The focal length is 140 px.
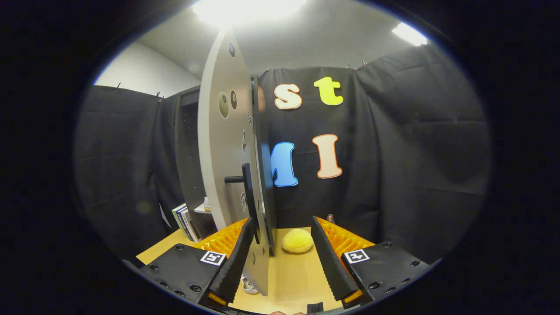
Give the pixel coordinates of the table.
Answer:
(293, 280)

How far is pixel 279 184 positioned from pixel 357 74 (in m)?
1.081

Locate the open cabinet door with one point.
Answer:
(223, 144)

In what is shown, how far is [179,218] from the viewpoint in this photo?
1.988 ft

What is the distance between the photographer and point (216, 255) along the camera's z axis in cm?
6.8

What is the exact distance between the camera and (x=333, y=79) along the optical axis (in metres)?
0.817

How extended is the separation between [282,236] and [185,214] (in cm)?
59.4

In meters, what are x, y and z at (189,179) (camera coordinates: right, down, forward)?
(-0.443, 0.087, 0.562)

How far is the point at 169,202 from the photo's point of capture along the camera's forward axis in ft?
2.671

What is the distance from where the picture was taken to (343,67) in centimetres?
79.8

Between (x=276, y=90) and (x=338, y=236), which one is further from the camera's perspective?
(x=276, y=90)

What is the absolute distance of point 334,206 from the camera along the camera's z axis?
878mm

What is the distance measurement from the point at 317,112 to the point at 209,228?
3.380 feet

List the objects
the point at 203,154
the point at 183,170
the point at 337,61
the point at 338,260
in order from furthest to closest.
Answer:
the point at 337,61
the point at 183,170
the point at 203,154
the point at 338,260

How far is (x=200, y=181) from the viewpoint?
2.166ft

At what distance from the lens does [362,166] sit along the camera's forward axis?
0.819 meters

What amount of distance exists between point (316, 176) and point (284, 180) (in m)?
0.201

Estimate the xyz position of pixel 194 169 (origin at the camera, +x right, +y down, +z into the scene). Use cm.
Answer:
(-44.7, 3.6, 62.1)

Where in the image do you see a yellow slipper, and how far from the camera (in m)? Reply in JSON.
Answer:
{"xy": [297, 240], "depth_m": 0.620}

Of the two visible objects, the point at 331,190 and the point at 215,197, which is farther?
the point at 331,190
